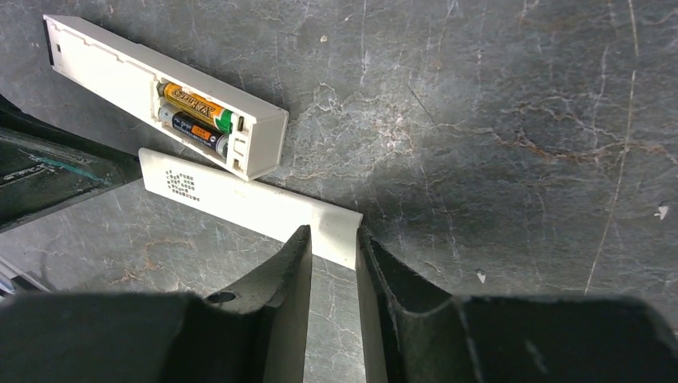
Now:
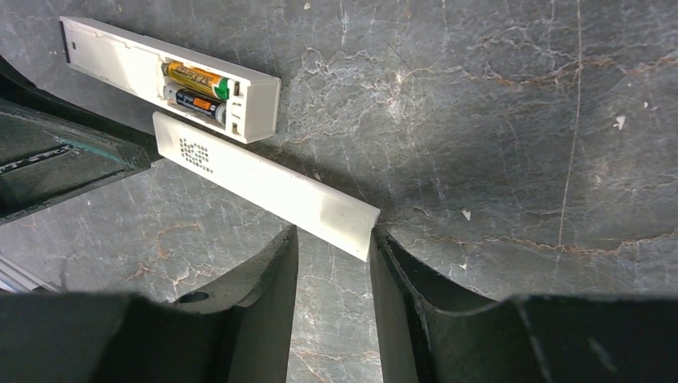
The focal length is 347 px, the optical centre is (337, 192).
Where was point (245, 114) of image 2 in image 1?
[248, 152]
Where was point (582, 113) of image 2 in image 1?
[621, 197]
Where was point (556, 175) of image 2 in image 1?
[584, 253]
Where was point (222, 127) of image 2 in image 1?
[222, 160]
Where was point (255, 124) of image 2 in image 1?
[259, 161]
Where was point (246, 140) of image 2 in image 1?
[248, 177]
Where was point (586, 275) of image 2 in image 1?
hidden
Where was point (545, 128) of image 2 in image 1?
[578, 206]
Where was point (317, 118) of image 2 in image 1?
[326, 157]
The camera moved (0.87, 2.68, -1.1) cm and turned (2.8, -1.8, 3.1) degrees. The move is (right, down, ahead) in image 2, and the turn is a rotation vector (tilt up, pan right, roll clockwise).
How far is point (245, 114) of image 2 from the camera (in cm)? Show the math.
In image 1: (248, 152)
Lens distortion: small
With the camera's turn undone = (248, 152) rotated by (-2.8, 1.8, -3.1) degrees = (258, 174)
Shift in y = 174 − 114 = 60 px
Pixels from centre = 174 − 192 = -18 px
Depth = (focal length × move down − pixels from centre × move ahead) / shift = (347 × 2.68 − (-18) × (-1.1)) / 60 = (929.96 − 19.8) / 60 = 910.16 / 60 = 15.2 cm
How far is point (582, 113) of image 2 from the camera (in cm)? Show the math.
In image 1: (621, 197)
Lens distortion: small
With the camera's turn undone = (621, 197) rotated by (-2.8, 1.8, -3.1) degrees = (640, 198)
Shift in y = 198 − 113 = 85 px
Pixels from centre = 198 − 192 = 6 px
Depth = (focal length × move down − pixels from centre × move ahead) / shift = (347 × 2.68 − 6 × (-1.1)) / 85 = (929.96 − (-6.6)) / 85 = 936.56 / 85 = 11.0 cm
